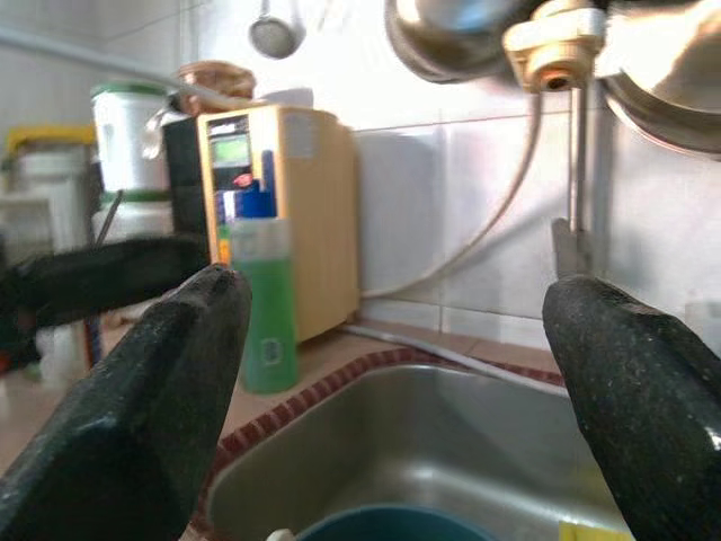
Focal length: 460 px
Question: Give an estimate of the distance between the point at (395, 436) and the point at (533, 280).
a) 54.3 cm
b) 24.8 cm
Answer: b

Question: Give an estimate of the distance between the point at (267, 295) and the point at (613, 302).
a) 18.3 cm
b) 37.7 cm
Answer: b

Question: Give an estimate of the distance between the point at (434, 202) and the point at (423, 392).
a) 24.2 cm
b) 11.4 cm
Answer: a

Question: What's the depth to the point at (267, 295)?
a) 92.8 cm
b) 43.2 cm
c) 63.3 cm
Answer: b

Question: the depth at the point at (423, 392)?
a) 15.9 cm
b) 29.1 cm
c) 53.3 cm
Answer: c

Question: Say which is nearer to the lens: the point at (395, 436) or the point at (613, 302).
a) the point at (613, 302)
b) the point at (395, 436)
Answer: a

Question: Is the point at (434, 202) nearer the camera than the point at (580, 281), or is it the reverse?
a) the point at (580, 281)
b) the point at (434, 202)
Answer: a

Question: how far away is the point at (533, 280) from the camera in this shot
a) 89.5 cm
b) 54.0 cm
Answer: b

